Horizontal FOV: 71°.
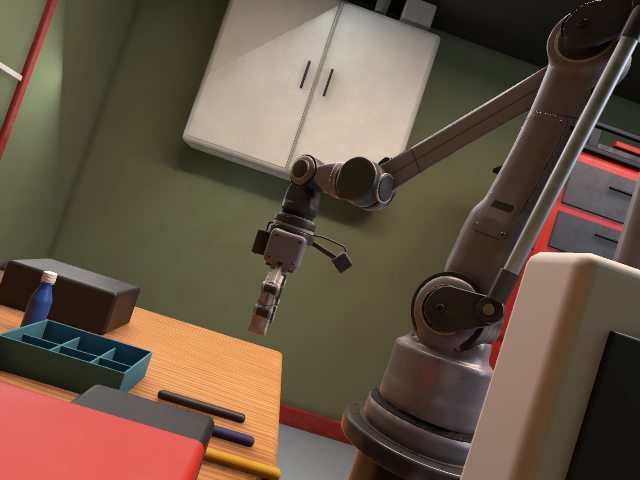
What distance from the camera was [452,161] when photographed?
2947 millimetres

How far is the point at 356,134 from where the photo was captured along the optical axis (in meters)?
2.633

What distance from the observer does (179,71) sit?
2.831 meters

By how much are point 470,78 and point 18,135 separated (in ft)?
8.613

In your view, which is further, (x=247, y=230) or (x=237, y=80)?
(x=247, y=230)

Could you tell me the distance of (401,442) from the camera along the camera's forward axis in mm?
438

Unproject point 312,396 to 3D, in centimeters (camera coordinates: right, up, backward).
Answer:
(-4.8, -99.4, -285.5)

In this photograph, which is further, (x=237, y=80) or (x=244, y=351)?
(x=237, y=80)

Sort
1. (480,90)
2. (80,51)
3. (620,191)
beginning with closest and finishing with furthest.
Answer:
(620,191), (80,51), (480,90)

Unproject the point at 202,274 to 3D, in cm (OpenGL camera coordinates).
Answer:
(-73.7, -21.6, -281.9)

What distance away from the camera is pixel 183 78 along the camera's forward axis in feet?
9.293

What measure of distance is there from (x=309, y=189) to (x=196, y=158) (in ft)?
7.704

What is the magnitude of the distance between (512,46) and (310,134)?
1.452 metres

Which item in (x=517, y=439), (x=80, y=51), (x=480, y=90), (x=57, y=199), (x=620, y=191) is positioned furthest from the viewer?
(x=480, y=90)

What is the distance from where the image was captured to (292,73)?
2613 mm

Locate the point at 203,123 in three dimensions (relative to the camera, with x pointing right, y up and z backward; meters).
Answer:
(-0.666, 0.666, -2.571)

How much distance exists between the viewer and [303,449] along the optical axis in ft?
8.306

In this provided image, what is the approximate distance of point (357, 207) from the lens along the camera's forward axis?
289.7 cm

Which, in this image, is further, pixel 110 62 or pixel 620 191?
pixel 110 62

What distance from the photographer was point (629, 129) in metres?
3.039

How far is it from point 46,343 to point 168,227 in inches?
87.08

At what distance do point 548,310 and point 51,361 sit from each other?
2.100 ft

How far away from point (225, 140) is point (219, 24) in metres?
0.849
